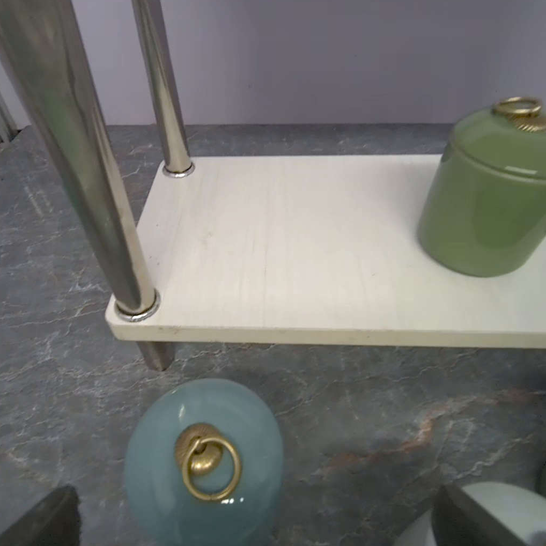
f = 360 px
On which side of the glossy green ceramic canister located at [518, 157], right or left as the camera sees it, should a brace go so it doesn't tip when the gripper pushes it sideways? Return JSON.
Answer: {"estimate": "right"}
Should a person facing the camera turn left to look at the glossy green ceramic canister? Return JSON.
Answer: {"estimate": "yes"}
